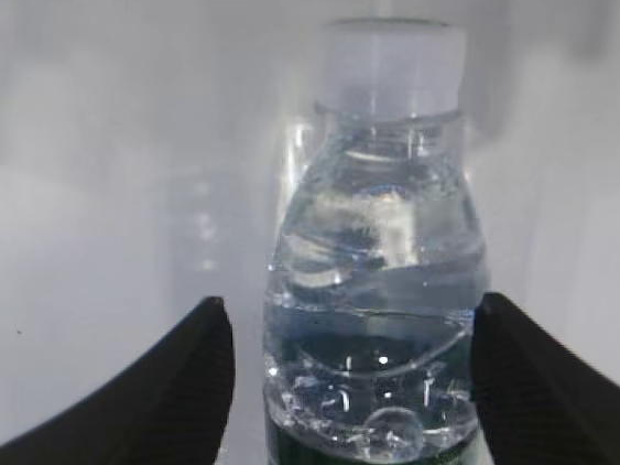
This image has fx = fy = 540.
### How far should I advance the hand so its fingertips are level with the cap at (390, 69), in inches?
Roughly 1.7 inches.

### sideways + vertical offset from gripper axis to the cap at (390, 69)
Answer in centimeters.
Right 1.2 centimeters, up 4.5 centimeters.

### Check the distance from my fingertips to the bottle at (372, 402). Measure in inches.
Roughly 0.9 inches.

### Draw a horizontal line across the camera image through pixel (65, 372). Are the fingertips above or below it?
Above.

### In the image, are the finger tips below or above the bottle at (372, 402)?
Above.

